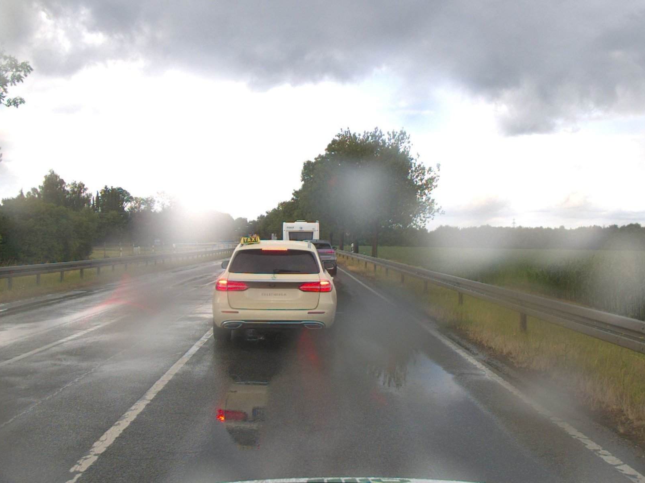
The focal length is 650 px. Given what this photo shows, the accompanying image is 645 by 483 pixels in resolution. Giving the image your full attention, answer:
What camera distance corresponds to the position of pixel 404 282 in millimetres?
22083

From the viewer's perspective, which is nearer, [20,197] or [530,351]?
[530,351]

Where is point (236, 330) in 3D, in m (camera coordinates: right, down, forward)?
(-1.16, 1.15, 8.79)

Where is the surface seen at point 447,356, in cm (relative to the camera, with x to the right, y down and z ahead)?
(166, 146, 866)

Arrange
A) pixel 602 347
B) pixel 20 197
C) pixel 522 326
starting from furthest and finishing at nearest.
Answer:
pixel 20 197, pixel 522 326, pixel 602 347

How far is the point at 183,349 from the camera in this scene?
8946 mm

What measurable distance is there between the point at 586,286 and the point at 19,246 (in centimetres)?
4003

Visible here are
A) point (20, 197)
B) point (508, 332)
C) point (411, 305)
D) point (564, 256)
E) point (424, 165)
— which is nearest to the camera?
point (508, 332)

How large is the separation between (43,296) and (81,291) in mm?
1640

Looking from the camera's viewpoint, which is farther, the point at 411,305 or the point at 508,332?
the point at 411,305

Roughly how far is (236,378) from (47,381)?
101 inches

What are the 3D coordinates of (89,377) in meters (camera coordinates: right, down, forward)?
(-2.51, 1.40, 7.04)

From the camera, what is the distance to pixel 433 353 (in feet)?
28.9

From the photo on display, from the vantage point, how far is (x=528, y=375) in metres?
7.44

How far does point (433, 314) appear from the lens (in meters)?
13.0

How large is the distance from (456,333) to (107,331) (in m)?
5.94

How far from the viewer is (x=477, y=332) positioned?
10.5 metres

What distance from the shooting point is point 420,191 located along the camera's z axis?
5522 cm

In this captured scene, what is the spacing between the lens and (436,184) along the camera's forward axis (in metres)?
57.5

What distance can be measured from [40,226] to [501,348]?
4829 cm

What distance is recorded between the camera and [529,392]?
664cm

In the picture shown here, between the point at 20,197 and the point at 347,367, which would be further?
the point at 20,197

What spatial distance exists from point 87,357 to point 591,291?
21.5m
